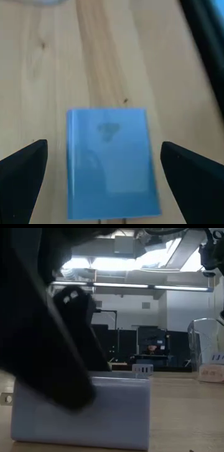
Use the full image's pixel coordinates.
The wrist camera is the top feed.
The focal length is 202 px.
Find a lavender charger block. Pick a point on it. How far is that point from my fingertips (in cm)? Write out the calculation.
Where the fingertips would meet: pixel (103, 149), depth ≈ 11.0 cm
Lavender charger block: pixel (112, 163), depth ≈ 10.2 cm
Forward = object depth - fingertip depth = 10.2 - 11.0 = -0.8 cm
Right of the fingertips ≈ 0.4 cm
Down from the fingertips ≈ 0.6 cm
Distance = √(forward² + right² + down²) = √((-0.8)² + 0.4² + 0.6²) = 1.1 cm
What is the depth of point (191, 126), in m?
0.145
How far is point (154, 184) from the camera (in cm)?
10.2
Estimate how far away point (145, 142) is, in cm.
10.8
